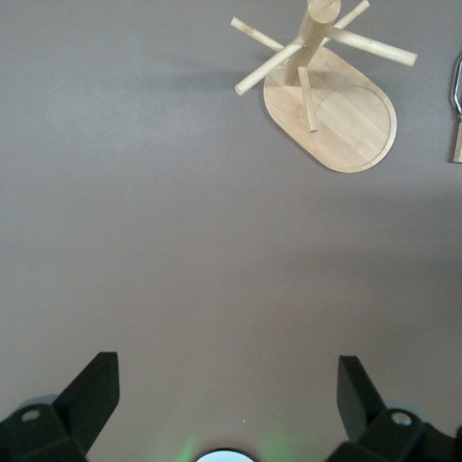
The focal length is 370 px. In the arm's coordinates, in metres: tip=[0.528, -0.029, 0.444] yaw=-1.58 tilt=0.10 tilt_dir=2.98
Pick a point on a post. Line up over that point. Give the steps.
Post: pixel (320, 14)
Spot straight below the gripper: (250, 222)
Error right in the picture: about 0.062 m
Error up in the picture: about 0.202 m
Picture right, in the arm's axes = (cos(yaw), sin(yaw)) = (cos(-1.58), sin(-1.58)) = (-0.009, -1.000)
Picture up, in the arm's axes = (-sin(yaw), cos(yaw)) = (1.000, -0.009)
Move = error right * picture right + error up * picture up = 0.062 * (-0.009, -1.000) + 0.202 * (1.000, -0.009) = (0.201, -0.064) m
Target = tip + move = (0.528, -0.029) + (0.201, -0.064) = (0.729, -0.093) m
Length of the move = sqrt(0.201^2 + (-0.064)^2) = 0.211 m
Lined up already (within 0.02 m)? 0.211 >= 0.02, so no
